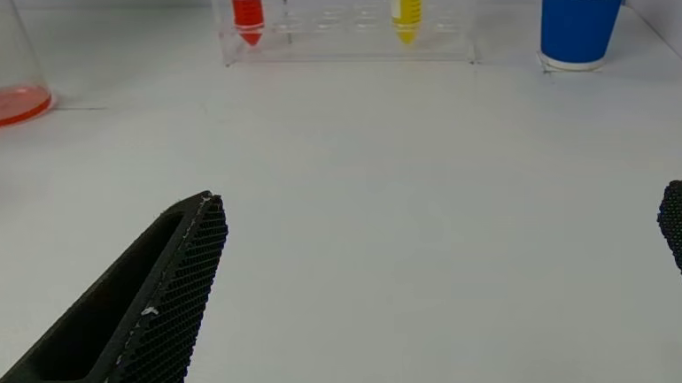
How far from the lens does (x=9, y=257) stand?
349mm

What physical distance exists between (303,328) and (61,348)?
205 mm

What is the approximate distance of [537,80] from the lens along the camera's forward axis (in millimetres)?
500

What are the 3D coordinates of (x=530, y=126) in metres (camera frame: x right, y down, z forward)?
(0.147, -0.050, 0.436)

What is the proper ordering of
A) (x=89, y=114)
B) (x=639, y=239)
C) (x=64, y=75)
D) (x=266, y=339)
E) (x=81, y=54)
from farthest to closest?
(x=81, y=54) → (x=64, y=75) → (x=89, y=114) → (x=639, y=239) → (x=266, y=339)

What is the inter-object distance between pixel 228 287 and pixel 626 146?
294mm

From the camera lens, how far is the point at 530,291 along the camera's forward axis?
29.1 centimetres

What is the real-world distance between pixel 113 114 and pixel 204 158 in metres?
0.115

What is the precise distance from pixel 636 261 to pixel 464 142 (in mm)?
156

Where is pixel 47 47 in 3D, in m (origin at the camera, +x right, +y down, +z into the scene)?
(-0.300, -0.147, 0.636)

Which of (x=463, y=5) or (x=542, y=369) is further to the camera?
(x=463, y=5)

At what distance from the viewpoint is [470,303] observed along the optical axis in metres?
0.288

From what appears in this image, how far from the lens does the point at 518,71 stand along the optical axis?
0.517 metres

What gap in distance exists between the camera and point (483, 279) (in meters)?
0.301

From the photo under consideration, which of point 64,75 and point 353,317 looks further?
point 64,75

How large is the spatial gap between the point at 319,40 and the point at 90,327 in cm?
51.0

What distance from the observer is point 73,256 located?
34.6cm

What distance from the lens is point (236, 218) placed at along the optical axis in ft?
1.192

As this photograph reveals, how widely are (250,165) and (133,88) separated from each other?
7.26 inches

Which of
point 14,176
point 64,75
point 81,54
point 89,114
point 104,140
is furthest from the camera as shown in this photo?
point 81,54

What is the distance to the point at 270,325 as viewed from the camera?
0.942ft

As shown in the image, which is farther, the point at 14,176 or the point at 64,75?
the point at 64,75

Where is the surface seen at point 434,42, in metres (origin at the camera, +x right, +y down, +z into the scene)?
(0.092, -0.144, 0.563)
